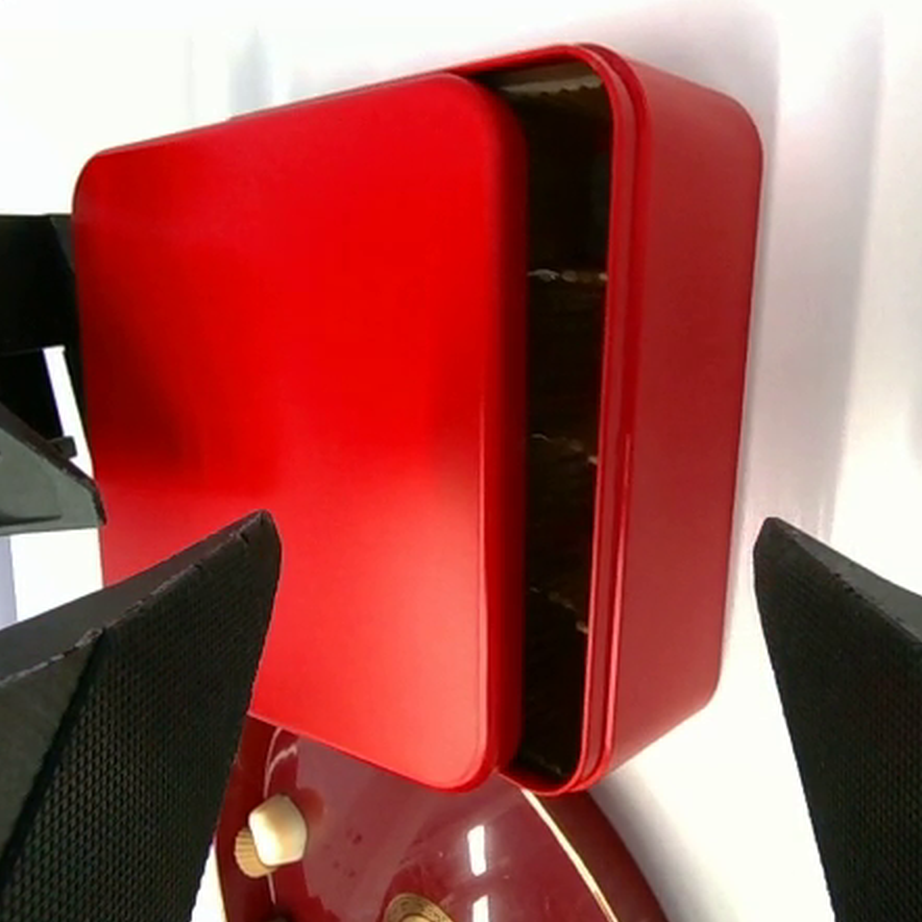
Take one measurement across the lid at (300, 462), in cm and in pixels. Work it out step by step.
Actual span: about 17.8 cm
Endpoints: (300, 103), (300, 733)
Span in pixels = 733 - 103 = 630 px
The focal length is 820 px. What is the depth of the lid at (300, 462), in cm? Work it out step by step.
Distance = focal length * actual span / span in pixels = 820 * 17.8 / 630 = 23.2 cm
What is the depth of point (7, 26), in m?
0.579
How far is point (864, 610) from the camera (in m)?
0.103
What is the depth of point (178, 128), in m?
0.423
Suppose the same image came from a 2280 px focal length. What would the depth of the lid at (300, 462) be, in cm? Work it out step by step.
Distance = focal length * actual span / span in pixels = 2280 * 17.8 / 630 = 64.4 cm
